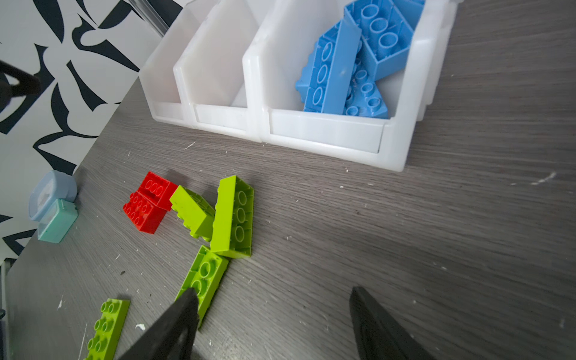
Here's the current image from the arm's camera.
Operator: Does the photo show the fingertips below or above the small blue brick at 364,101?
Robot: below
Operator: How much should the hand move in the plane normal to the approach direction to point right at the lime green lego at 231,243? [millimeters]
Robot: 36 millimeters left; 35 millimeters down
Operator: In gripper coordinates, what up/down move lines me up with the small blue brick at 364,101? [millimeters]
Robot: 68 millimeters up
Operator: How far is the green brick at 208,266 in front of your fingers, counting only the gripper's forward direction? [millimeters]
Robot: around 75 millimeters
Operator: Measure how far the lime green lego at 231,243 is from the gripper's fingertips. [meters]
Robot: around 0.087 meters
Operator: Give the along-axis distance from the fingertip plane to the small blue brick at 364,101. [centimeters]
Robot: around 11.0 centimeters
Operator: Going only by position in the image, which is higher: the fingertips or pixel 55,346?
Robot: the fingertips
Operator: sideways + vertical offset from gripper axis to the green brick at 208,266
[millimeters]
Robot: 60 millimeters left; 65 millimeters down
